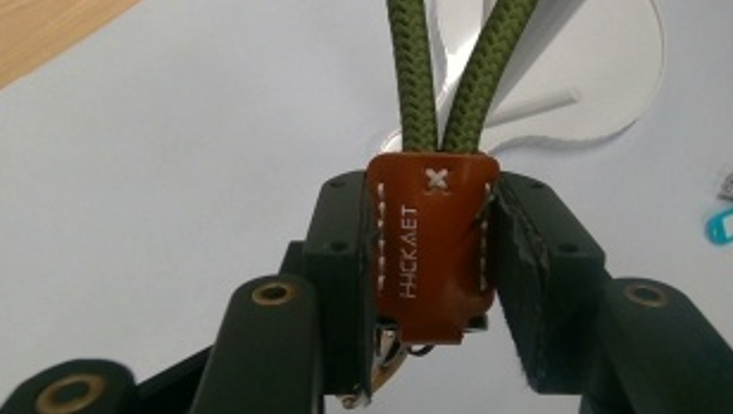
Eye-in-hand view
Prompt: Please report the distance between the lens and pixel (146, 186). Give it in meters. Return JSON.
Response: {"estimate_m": 0.303}

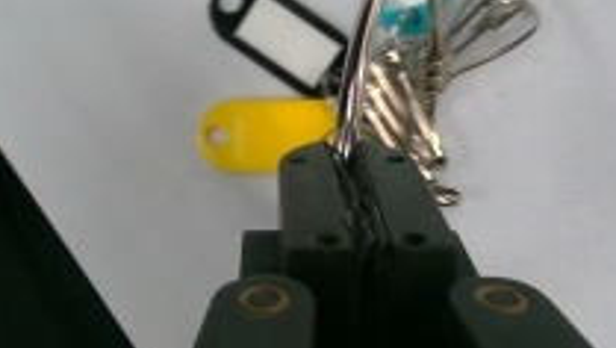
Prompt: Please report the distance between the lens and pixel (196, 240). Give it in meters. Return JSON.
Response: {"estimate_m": 0.206}

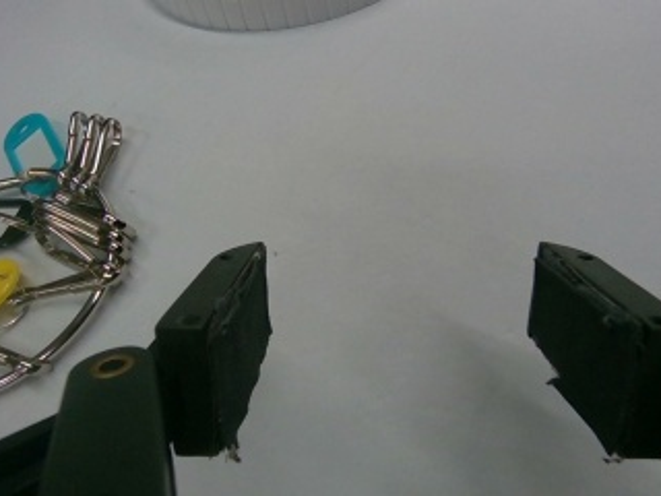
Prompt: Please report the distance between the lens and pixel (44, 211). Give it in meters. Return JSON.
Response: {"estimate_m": 0.166}

